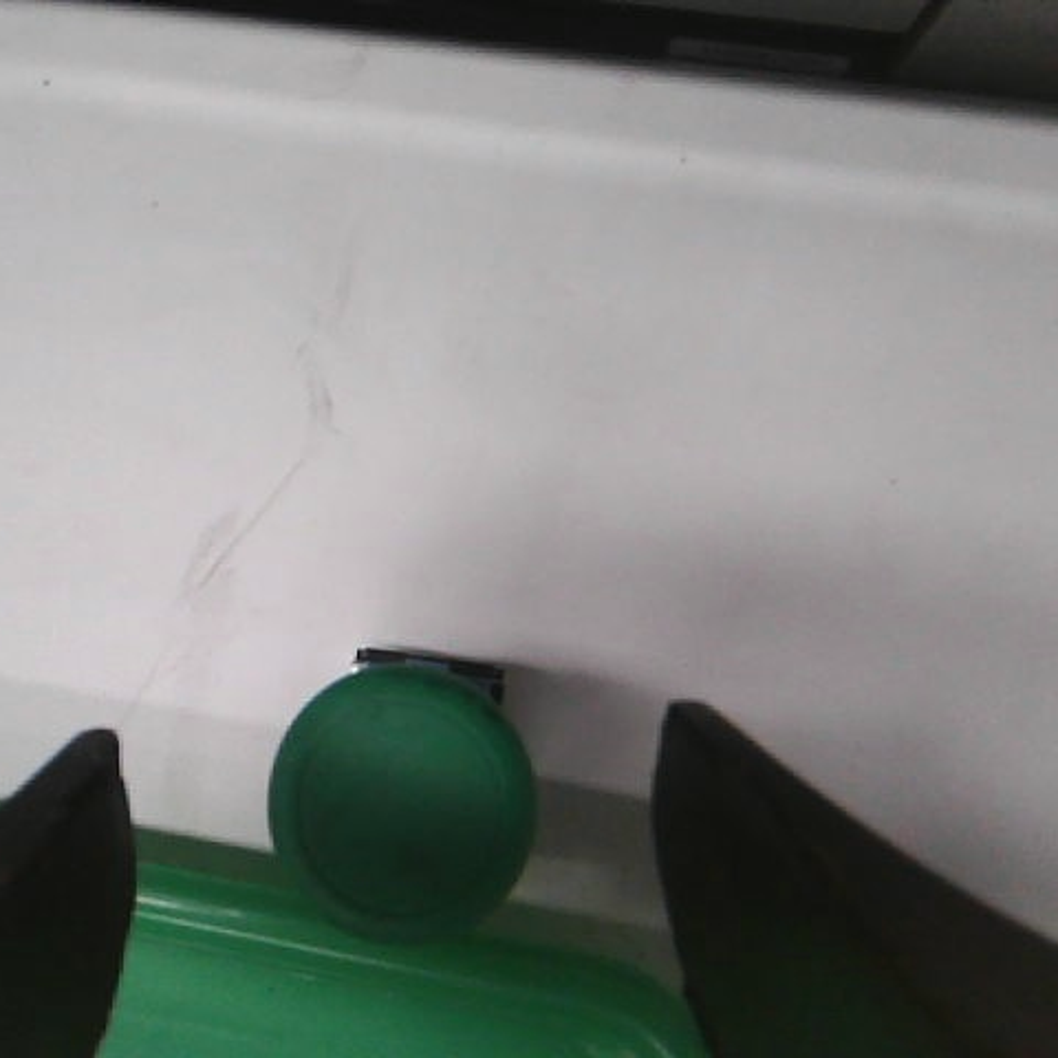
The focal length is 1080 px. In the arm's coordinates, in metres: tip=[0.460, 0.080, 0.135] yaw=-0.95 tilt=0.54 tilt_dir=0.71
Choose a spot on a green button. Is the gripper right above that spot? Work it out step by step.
Green button: pixel (400, 781)
Going straight down, the gripper lands at: (422, 777)
Gap right in the image: about -0.003 m
Gap up in the image: about 0.000 m
Image right, in the arm's axes = (cos(yaw), sin(yaw)) = (cos(-0.95), sin(-0.95)) = (0.582, -0.813)
Image up, in the arm's axes = (-sin(yaw), cos(yaw)) = (0.813, 0.582)
Move = gap right * image right + gap up * image up = -0.003 * (0.582, -0.813) + 0.000 * (0.813, 0.582) = (-0.002, 0.002) m
Target = tip + move = (0.460, 0.080) + (-0.002, 0.002) = (0.458, 0.082) m
Length of the move = sqrt((-0.002)^2 + 0.002^2) = 0.003 m
Lined up (within 0.02 m)? 0.003 < 0.02, so yes
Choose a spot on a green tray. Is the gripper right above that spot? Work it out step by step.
Green tray: pixel (234, 968)
Going straight down, the gripper lands at: (422, 777)
Gap right in the image: about -0.042 m
Gap up in the image: about -0.042 m
Image right, in the arm's axes = (cos(yaw), sin(yaw)) = (cos(-0.95), sin(-0.95)) = (0.582, -0.813)
Image up, in the arm's axes = (-sin(yaw), cos(yaw)) = (0.813, 0.582)
Move = gap right * image right + gap up * image up = -0.042 * (0.582, -0.813) + (-0.042) * (0.813, 0.582) = (-0.059, 0.010) m
Target = tip + move = (0.460, 0.080) + (-0.059, 0.010) = (0.401, 0.090) m
Length of the move = sqrt((-0.059)^2 + 0.010^2) = 0.060 m
Lined up (within 0.02 m)? 0.060 >= 0.02, so no
